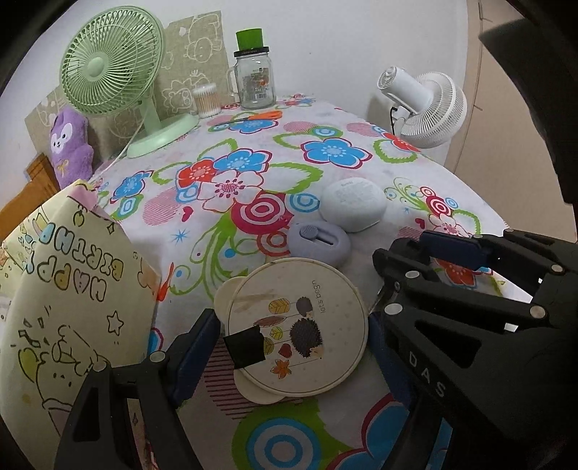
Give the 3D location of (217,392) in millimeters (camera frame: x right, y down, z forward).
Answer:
(-40, 75, 97)

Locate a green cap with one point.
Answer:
(250, 39)

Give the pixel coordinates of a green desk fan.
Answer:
[112,69]

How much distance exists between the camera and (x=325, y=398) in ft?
0.31

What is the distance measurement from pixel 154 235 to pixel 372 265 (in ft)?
0.61

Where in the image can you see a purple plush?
(70, 145)

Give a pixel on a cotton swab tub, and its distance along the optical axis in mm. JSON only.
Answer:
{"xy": [207, 99], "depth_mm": 380}

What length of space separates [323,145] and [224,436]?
295 mm

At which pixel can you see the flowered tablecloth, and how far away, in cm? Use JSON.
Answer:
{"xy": [325, 152], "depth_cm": 24.1}

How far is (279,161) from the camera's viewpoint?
0.764 feet

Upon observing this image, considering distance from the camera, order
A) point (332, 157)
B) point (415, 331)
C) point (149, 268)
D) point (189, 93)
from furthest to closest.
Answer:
point (189, 93) > point (332, 157) > point (149, 268) > point (415, 331)

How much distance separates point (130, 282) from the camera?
0.353ft

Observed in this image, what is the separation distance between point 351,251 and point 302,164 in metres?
0.12

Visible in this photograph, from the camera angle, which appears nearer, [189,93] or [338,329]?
[338,329]

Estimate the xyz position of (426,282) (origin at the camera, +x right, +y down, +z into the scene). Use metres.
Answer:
(0.058, 0.013, 0.082)

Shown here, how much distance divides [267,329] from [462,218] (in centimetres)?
19.7

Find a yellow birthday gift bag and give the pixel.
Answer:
[65, 307]

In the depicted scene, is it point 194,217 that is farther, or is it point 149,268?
point 194,217

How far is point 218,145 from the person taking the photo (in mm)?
285

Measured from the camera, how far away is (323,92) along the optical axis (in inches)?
21.08

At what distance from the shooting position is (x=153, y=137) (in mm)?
322

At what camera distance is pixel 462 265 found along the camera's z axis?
10.8cm

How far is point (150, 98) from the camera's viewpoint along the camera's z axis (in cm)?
29.3
